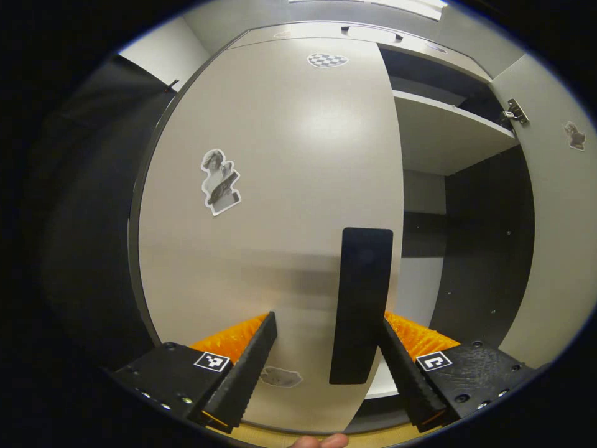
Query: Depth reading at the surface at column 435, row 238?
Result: 37.4 cm
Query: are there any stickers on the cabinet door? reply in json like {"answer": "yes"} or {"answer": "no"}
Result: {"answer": "yes"}
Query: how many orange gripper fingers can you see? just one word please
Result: two
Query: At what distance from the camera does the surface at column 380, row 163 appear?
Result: 13.1 cm
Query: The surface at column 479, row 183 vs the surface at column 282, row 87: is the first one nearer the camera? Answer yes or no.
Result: No
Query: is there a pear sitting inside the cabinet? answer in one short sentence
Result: no, there's no pear in the cabinet.
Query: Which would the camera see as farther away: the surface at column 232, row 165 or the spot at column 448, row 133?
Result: The spot at column 448, row 133
